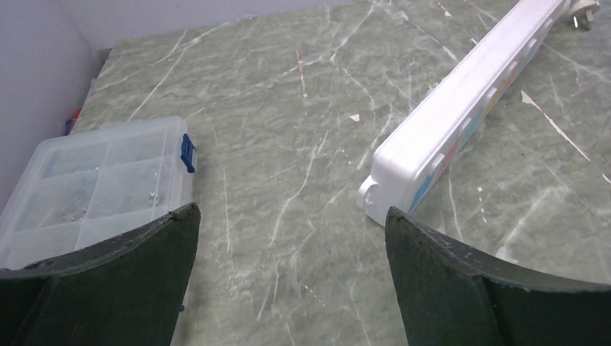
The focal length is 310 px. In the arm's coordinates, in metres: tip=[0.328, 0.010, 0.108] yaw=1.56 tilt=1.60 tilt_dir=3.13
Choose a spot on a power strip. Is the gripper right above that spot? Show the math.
Power strip: pixel (414, 154)
Going straight down, the gripper lands at: (311, 287)
Offset right in the image ≈ 0.069 m
Offset up in the image ≈ 0.048 m
Image right, in the arm's axes = (cos(yaw), sin(yaw)) = (cos(1.56), sin(1.56)) = (0.011, 1.000)
Image up, in the arm's axes = (-sin(yaw), cos(yaw)) = (-1.000, 0.011)
Move = offset right × image right + offset up × image up = 0.069 × (0.011, 1.000) + 0.048 × (-1.000, 0.011) = (-0.047, 0.070) m
New position = tip + move = (0.328, 0.010) + (-0.047, 0.070) = (0.281, 0.080) m
Distance to move = √((-0.047)² + 0.070²) = 0.084 m
Lined up (within 0.02 m)? 0.084 ≥ 0.02, so no
